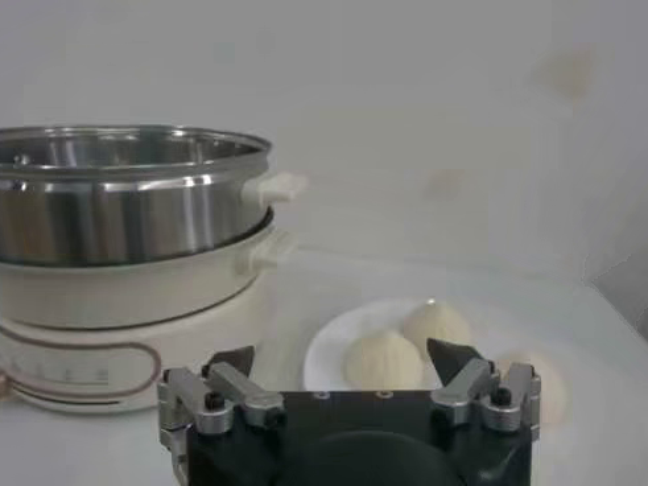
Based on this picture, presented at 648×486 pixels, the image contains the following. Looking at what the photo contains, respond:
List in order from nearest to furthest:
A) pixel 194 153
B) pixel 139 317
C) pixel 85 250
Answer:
1. pixel 85 250
2. pixel 139 317
3. pixel 194 153

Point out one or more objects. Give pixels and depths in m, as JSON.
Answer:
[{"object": "buns", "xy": [384, 357], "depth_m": 0.409}, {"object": "pot", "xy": [94, 192], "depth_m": 0.289}]

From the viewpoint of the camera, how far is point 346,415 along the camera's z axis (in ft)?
0.505

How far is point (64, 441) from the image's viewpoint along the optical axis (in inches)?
13.45

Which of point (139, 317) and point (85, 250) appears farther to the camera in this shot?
point (139, 317)

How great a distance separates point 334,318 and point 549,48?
0.485 meters

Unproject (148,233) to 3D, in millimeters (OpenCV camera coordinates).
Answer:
(-126, -7, 310)

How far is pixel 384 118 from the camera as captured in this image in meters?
0.679

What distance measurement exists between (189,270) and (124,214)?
0.213 ft

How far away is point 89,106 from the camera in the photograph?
2.520 feet

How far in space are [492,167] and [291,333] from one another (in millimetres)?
408

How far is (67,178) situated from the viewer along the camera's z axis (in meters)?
0.285

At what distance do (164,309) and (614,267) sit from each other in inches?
27.06

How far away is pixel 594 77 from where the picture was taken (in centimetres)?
61.3

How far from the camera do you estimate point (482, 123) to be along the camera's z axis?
0.657m

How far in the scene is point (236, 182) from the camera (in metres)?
0.353

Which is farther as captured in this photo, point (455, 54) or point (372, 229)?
point (372, 229)

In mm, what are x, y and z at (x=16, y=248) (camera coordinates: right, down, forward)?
(-213, 4, 297)
